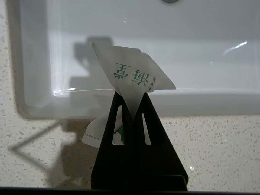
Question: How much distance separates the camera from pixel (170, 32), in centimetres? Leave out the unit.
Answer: 33.1

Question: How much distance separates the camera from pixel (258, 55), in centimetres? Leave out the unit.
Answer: 37.4

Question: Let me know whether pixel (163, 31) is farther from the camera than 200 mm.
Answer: yes

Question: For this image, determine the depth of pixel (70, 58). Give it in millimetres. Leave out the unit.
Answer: 299

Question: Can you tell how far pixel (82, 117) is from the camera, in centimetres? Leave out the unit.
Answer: 22.1

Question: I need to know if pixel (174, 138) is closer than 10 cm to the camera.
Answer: no

